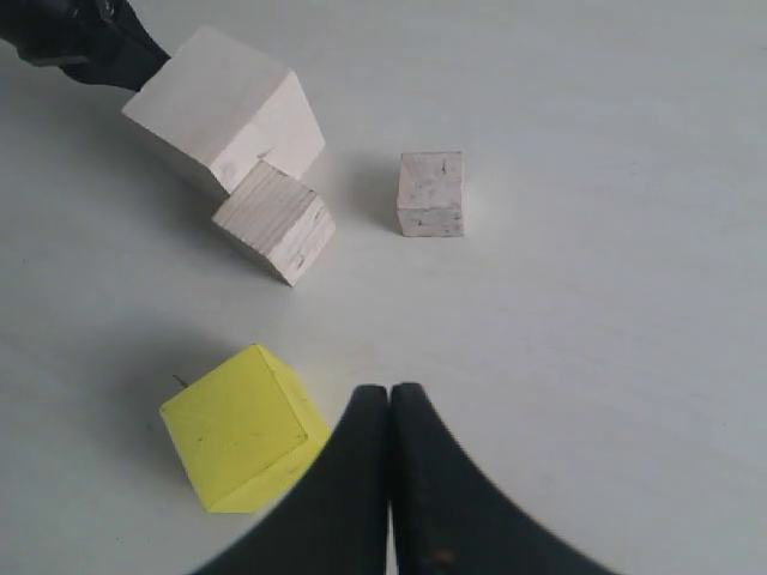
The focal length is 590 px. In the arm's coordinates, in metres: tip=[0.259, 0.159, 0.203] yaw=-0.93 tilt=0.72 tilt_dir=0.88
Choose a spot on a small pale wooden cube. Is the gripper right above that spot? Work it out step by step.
Small pale wooden cube: pixel (429, 200)
Going straight down, the gripper lands at: (457, 458)
Error right in the picture ≈ -0.010 m
Error up in the picture ≈ 0.145 m
Picture right, in the arm's axes = (cos(yaw), sin(yaw)) = (cos(-0.93), sin(-0.93)) = (0.598, -0.802)
Picture up, in the arm's axes = (-sin(yaw), cos(yaw)) = (0.802, 0.598)
Move = error right * picture right + error up * picture up = -0.010 * (0.598, -0.802) + 0.145 * (0.802, 0.598) = (0.110, 0.095) m
New position = tip + move = (0.259, 0.159) + (0.110, 0.095) = (0.369, 0.254) m
Length of the move = sqrt(0.110^2 + 0.095^2) = 0.145 m
Lined up (within 0.02 m)? 0.145 >= 0.02, so no
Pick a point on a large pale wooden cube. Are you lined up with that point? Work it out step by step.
Large pale wooden cube: pixel (222, 108)
Going straight down, the gripper lands at: (457, 458)
Error right in the picture ≈ -0.130 m
Error up in the picture ≈ 0.195 m
Picture right, in the arm's axes = (cos(yaw), sin(yaw)) = (cos(-0.93), sin(-0.93)) = (0.598, -0.802)
Picture up, in the arm's axes = (-sin(yaw), cos(yaw)) = (0.802, 0.598)
Move = error right * picture right + error up * picture up = -0.130 * (0.598, -0.802) + 0.195 * (0.802, 0.598) = (0.079, 0.221) m
New position = tip + move = (0.259, 0.159) + (0.079, 0.221) = (0.338, 0.380) m
Length of the move = sqrt(0.079^2 + 0.221^2) = 0.235 m
Lined up (within 0.02 m)? 0.235 >= 0.02, so no
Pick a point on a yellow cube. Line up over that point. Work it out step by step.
Yellow cube: pixel (246, 428)
Going straight down, the gripper lands at: (457, 458)
Error right in the picture ≈ -0.101 m
Error up in the picture ≈ 0.012 m
Picture right, in the arm's axes = (cos(yaw), sin(yaw)) = (cos(-0.93), sin(-0.93)) = (0.598, -0.802)
Picture up, in the arm's axes = (-sin(yaw), cos(yaw)) = (0.802, 0.598)
Move = error right * picture right + error up * picture up = -0.101 * (0.598, -0.802) + 0.012 * (0.802, 0.598) = (-0.051, 0.088) m
New position = tip + move = (0.259, 0.159) + (-0.051, 0.088) = (0.208, 0.247) m
Length of the move = sqrt((-0.051)^2 + 0.088^2) = 0.102 m
Lined up before the move (within 0.02 m)? 0.102 >= 0.02, so no
